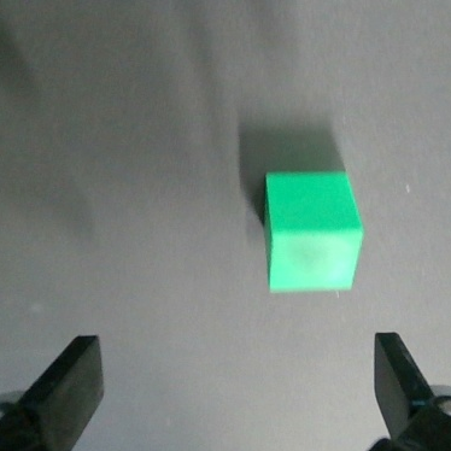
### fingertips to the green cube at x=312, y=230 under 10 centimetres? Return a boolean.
true

